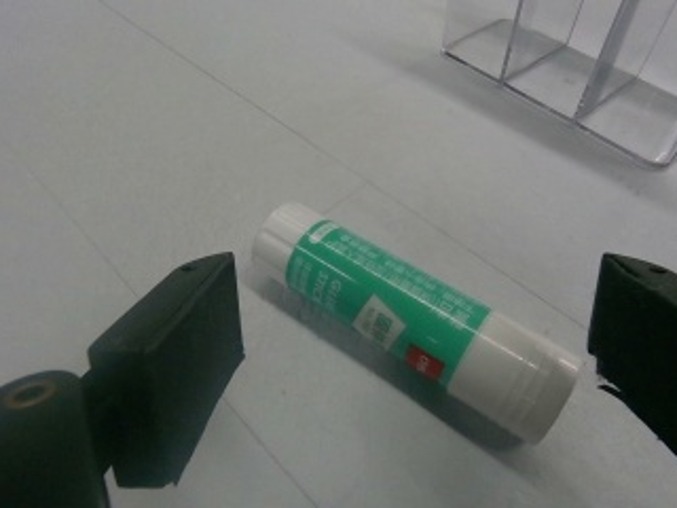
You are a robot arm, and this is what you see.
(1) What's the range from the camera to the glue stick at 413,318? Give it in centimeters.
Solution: Looks like 12.1 centimeters.
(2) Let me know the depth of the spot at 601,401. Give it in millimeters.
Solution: Estimated at 128 millimeters.
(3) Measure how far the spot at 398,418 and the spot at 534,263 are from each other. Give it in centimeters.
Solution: Somewhere around 7.3 centimeters.
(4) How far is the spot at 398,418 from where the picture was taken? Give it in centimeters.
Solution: Depth: 12.8 centimeters.
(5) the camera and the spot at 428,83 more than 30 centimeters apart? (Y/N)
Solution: N
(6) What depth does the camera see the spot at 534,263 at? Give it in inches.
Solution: Maybe 6.2 inches.
